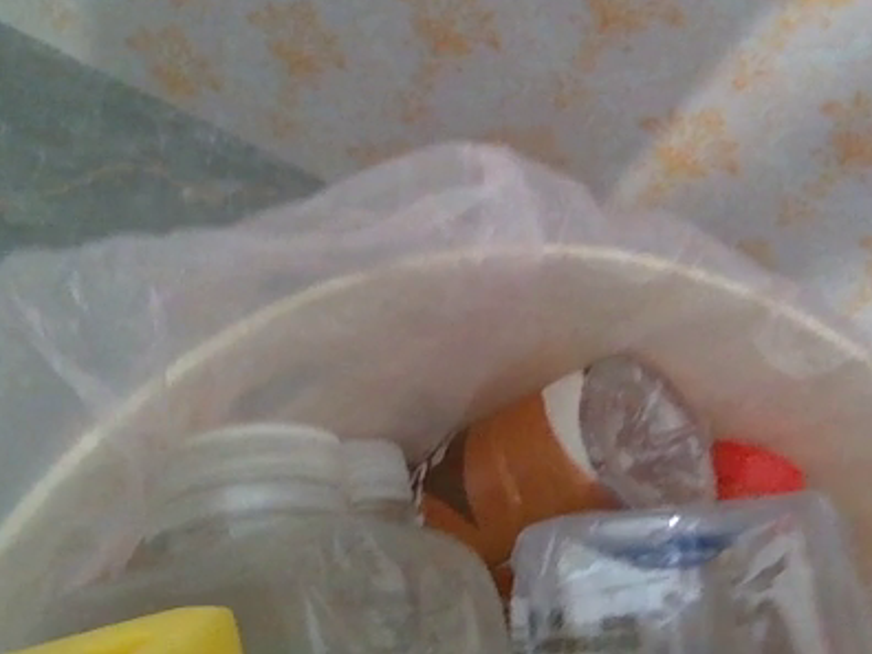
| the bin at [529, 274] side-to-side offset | 1.0 centimetres left |
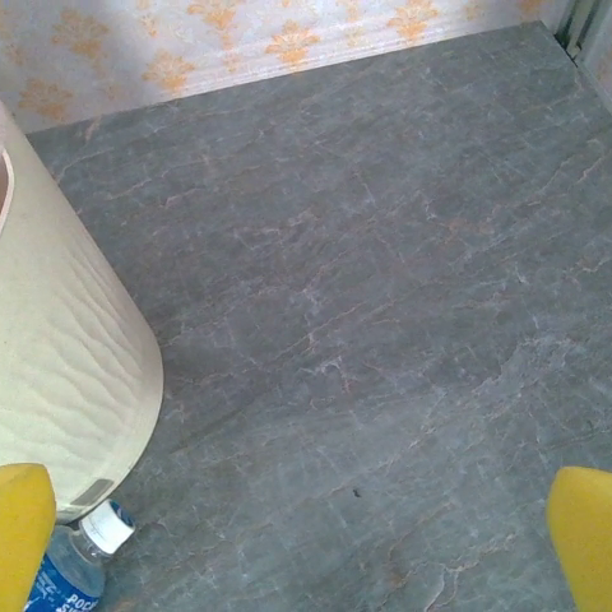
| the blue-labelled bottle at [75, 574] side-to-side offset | 14.4 centimetres left |
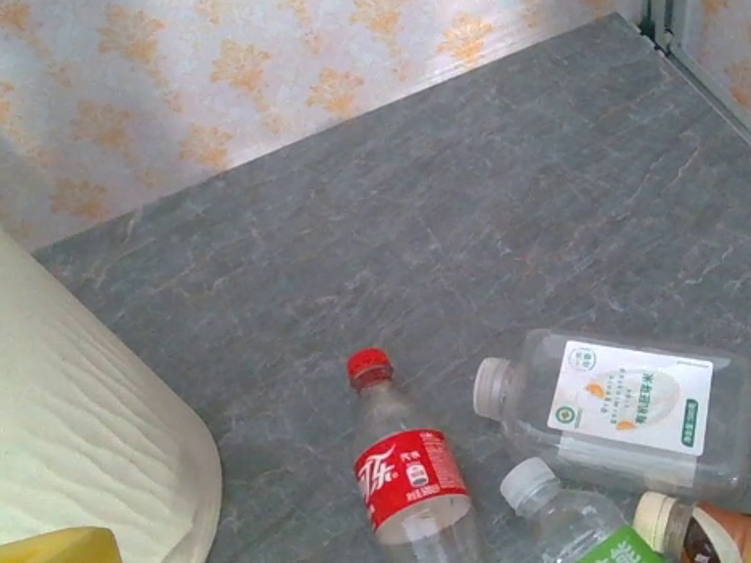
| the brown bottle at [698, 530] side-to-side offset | 14.3 centimetres right |
